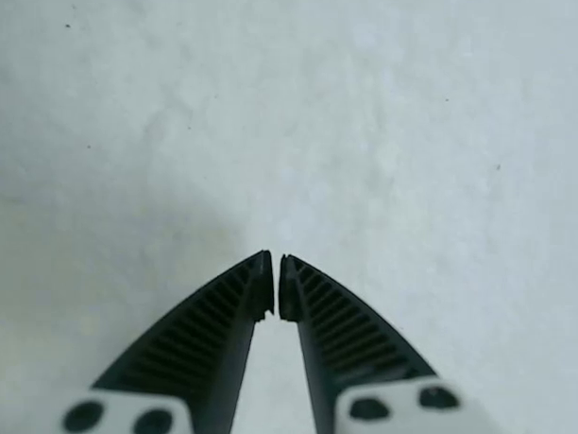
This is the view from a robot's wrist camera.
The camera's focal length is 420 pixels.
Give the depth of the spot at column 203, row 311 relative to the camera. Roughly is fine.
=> From the lens, the spot at column 203, row 311 is about 0.10 m away.
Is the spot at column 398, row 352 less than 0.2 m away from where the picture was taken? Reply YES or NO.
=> YES.
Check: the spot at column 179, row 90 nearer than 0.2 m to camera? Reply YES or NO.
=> YES.
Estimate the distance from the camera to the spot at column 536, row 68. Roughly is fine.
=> The camera sees the spot at column 536, row 68 at a depth of 0.16 m.
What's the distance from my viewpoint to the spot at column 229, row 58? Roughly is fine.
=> The depth of the spot at column 229, row 58 is 0.15 m.
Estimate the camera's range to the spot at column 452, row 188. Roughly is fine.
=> The estimated depth of the spot at column 452, row 188 from the camera is 0.16 m.
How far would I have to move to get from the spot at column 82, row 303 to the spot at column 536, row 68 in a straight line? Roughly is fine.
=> The direct distance between the spot at column 82, row 303 and the spot at column 536, row 68 works out to 0.18 m.
